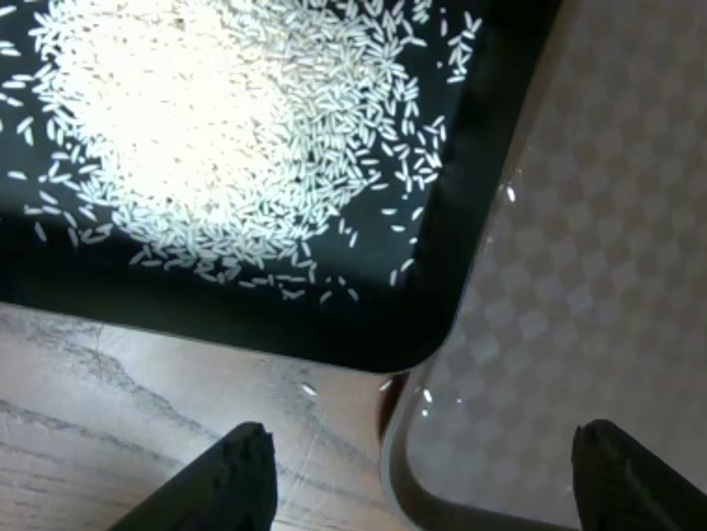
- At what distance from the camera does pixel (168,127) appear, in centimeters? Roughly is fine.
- roughly 22 centimeters
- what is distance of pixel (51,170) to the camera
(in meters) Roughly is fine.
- roughly 0.22 meters
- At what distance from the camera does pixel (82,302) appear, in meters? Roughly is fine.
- roughly 0.22 meters
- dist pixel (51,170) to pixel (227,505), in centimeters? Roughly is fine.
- roughly 18 centimeters
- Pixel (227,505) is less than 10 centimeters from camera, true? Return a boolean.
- true
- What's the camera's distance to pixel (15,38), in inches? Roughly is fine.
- roughly 8 inches
